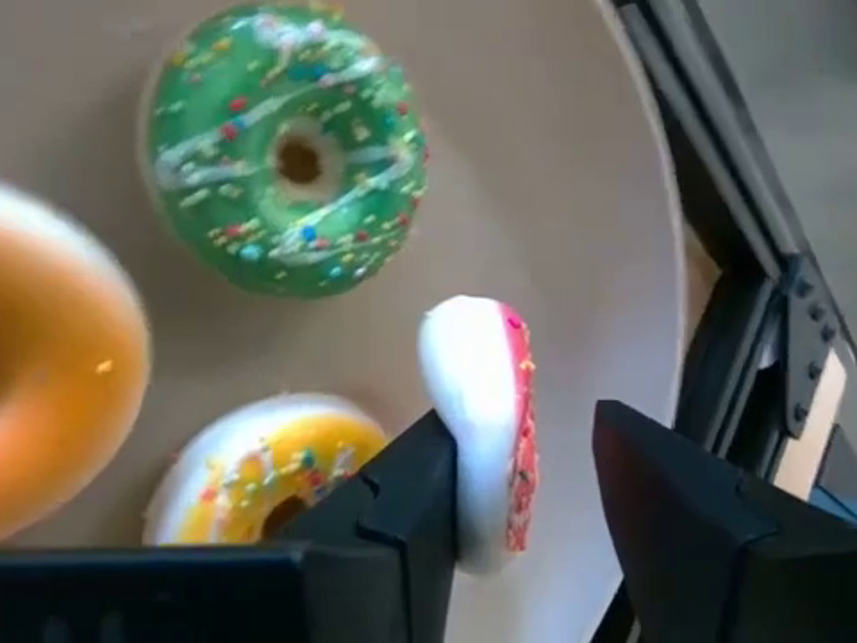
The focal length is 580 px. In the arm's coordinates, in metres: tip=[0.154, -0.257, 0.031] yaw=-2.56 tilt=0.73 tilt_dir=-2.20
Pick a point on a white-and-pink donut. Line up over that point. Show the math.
White-and-pink donut: at (475, 356)
Spot straight below the gripper: (413, 383)
Offset right in the image ≈ -0.021 m (measured parallel to the ground, though from here the point appears right of the landing spot)
Offset up in the image ≈ 0.016 m
Image right, in the arm's axes = (cos(yaw), sin(yaw)) = (cos(-2.56), sin(-2.56)) = (-0.836, -0.549)
Image up, in the arm's axes = (-sin(yaw), cos(yaw)) = (0.549, -0.836)
Move = offset right * image right + offset up * image up = -0.021 * (-0.836, -0.549) + 0.016 * (0.549, -0.836) = (0.026, -0.002) m
Target = tip + move = (0.154, -0.257) + (0.026, -0.002) = (0.180, -0.259) m
Distance to move = sqrt(0.026^2 + (-0.002)^2) = 0.026 m
Lined up before moving (within 0.02 m)? 0.026 >= 0.02, so no
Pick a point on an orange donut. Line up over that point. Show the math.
Orange donut: at (18, 288)
Spot straight below the gripper: (413, 383)
Offset right in the image ≈ -0.074 m
Offset up in the image ≈ 0.027 m
Image right, in the arm's axes = (cos(yaw), sin(yaw)) = (cos(-2.56), sin(-2.56)) = (-0.836, -0.549)
Image up, in the arm's axes = (-sin(yaw), cos(yaw)) = (0.549, -0.836)
Move = offset right * image right + offset up * image up = -0.074 * (-0.836, -0.549) + 0.027 * (0.549, -0.836) = (0.077, 0.018) m
Target = tip + move = (0.154, -0.257) + (0.077, 0.018) = (0.231, -0.239) m
Distance to move = sqrt(0.077^2 + 0.018^2) = 0.079 m
Lined up before moving (within 0.02 m)? 0.079 >= 0.02, so no
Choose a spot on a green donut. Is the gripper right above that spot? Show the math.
Green donut: at (284, 152)
Spot straight below the gripper: (413, 383)
Offset right in the image ≈ -0.034 m
Offset up in the image ≈ 0.051 m
Image right, in the arm's axes = (cos(yaw), sin(yaw)) = (cos(-2.56), sin(-2.56)) = (-0.836, -0.549)
Image up, in the arm's axes = (-sin(yaw), cos(yaw)) = (0.549, -0.836)
Move = offset right * image right + offset up * image up = -0.034 * (-0.836, -0.549) + 0.051 * (0.549, -0.836) = (0.056, -0.024) m
Target = tip + move = (0.154, -0.257) + (0.056, -0.024) = (0.210, -0.281) m
Distance to move = sqrt(0.056^2 + (-0.024)^2) = 0.061 m
Lined up (within 0.02 m)? 0.061 >= 0.02, so no
